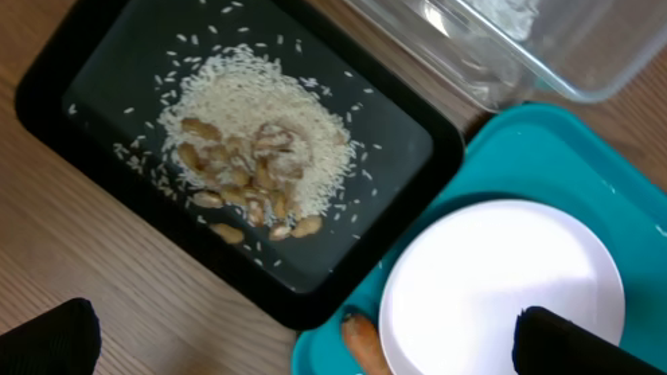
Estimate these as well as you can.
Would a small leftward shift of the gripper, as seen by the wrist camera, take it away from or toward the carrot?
away from

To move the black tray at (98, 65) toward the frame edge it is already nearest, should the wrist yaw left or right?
right

